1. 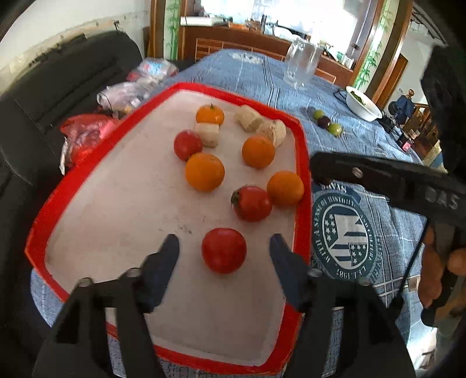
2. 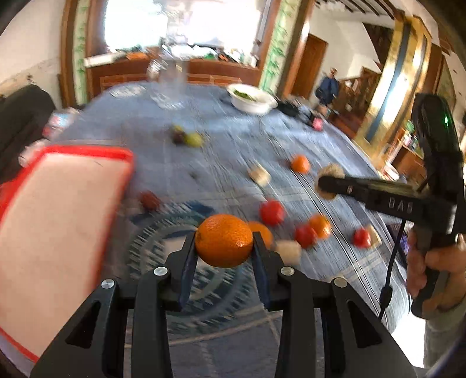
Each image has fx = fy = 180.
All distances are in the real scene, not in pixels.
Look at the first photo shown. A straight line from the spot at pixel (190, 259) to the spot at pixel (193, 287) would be 0.022m long.
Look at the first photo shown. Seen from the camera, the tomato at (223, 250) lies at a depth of 0.112m.
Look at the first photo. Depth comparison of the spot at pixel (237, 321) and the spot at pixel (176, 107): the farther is the spot at pixel (176, 107).
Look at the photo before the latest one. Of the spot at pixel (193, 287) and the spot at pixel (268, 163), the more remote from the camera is the spot at pixel (268, 163).
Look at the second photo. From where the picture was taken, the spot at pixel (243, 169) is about 0.305m away.
